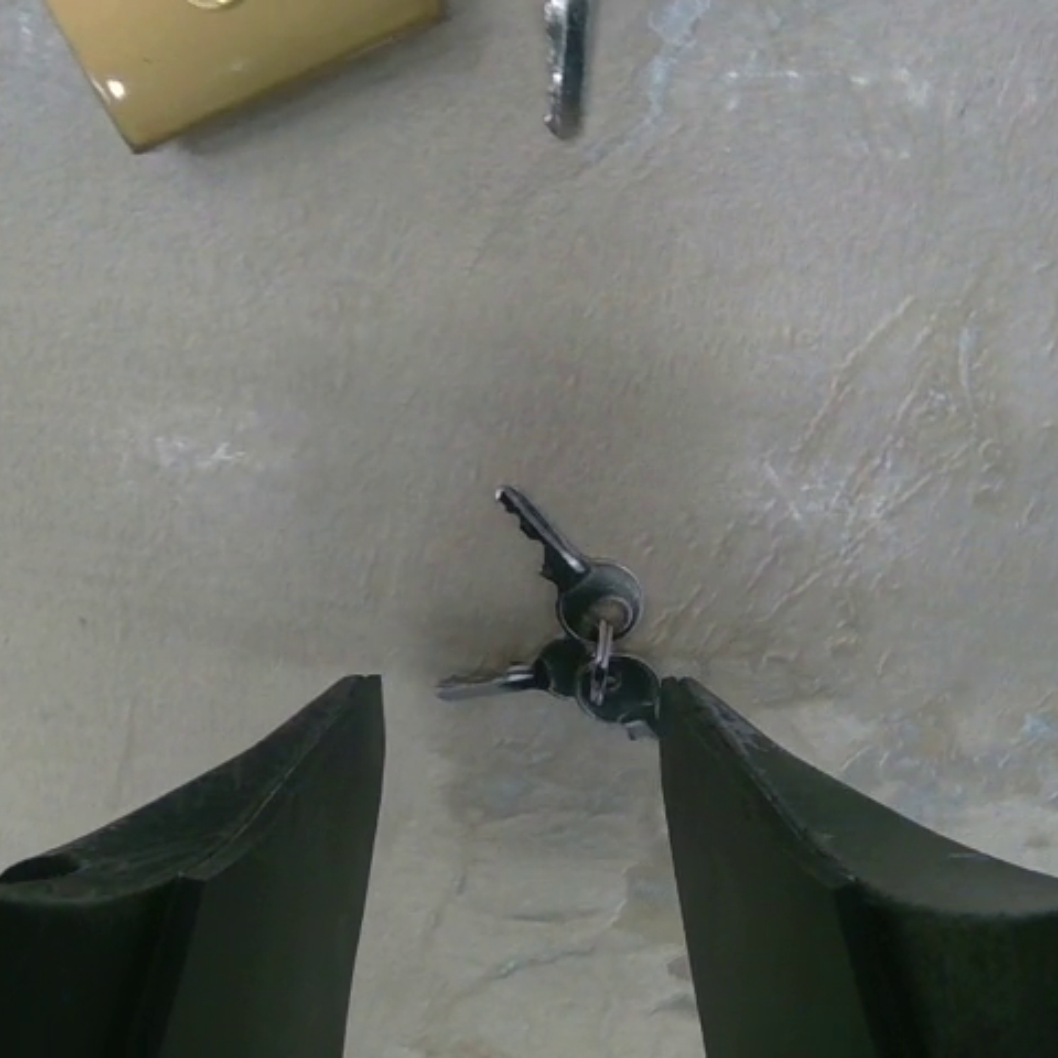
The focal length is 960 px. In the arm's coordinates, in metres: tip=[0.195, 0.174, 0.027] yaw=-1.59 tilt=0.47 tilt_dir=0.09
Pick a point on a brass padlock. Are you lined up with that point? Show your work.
Brass padlock: at (181, 56)
Going straight down, the gripper lands at: (528, 654)
Error right in the image: about -0.042 m
Error up in the image: about 0.092 m
Image right, in the arm's axes = (cos(yaw), sin(yaw)) = (cos(-1.59), sin(-1.59)) = (-0.019, -1.000)
Image up, in the arm's axes = (-sin(yaw), cos(yaw)) = (1.000, -0.019)
Move = error right * image right + error up * image up = -0.042 * (-0.019, -1.000) + 0.092 * (1.000, -0.019) = (0.093, 0.040) m
Goal = tip + move = (0.195, 0.174) + (0.093, 0.040) = (0.288, 0.214) m
Length of the move = sqrt(0.093^2 + 0.040^2) = 0.101 m
Lined up (within 0.02 m)? 0.101 >= 0.02, so no
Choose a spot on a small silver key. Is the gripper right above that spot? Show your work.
Small silver key: at (596, 585)
Going straight down, the gripper lands at: (528, 654)
Error right in the image: about 0.012 m
Error up in the image: about 0.014 m
Image right, in the arm's axes = (cos(yaw), sin(yaw)) = (cos(-1.59), sin(-1.59)) = (-0.019, -1.000)
Image up, in the arm's axes = (-sin(yaw), cos(yaw)) = (1.000, -0.019)
Move = error right * image right + error up * image up = 0.012 * (-0.019, -1.000) + 0.014 * (1.000, -0.019) = (0.014, -0.012) m
Goal = tip + move = (0.195, 0.174) + (0.014, -0.012) = (0.209, 0.162) m
Length of the move = sqrt(0.014^2 + (-0.012)^2) = 0.018 m
Lined up (within 0.02 m)? 0.018 < 0.02, so yes
